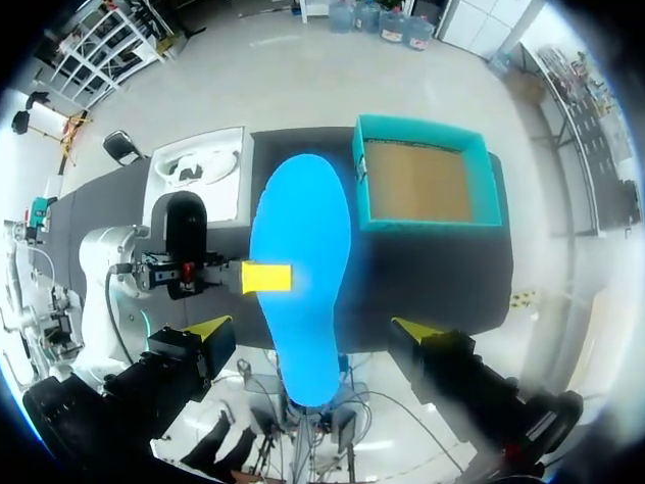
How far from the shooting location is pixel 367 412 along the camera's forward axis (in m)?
0.970

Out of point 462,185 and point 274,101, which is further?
point 274,101

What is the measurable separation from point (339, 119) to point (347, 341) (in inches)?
59.55

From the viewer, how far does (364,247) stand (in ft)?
1.992

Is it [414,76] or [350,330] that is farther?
[414,76]

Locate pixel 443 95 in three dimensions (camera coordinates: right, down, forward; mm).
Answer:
(1141, -1359, 1425)

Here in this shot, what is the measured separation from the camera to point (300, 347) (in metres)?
0.176

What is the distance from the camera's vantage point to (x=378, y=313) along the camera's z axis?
0.596 meters

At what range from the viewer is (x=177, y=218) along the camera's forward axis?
17.7 cm

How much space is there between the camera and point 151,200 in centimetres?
55.4

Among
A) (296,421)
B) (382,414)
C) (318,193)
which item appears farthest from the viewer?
(382,414)

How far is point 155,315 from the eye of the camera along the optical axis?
619 millimetres

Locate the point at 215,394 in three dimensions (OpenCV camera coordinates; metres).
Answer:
(-0.911, 1.327, 1.352)

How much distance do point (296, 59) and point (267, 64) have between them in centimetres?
28.6

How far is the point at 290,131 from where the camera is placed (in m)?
0.634

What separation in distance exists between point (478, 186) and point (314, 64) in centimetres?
186.6

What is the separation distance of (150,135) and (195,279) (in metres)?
2.484

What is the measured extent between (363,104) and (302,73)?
0.673m

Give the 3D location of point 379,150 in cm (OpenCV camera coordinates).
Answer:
(17.7, -28.3, 61.1)

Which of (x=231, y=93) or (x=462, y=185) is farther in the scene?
(x=231, y=93)

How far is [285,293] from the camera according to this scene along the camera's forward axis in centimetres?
17.8

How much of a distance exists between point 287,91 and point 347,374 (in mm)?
2213

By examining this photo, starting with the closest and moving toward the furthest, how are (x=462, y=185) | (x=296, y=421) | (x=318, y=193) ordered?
(x=318, y=193)
(x=462, y=185)
(x=296, y=421)
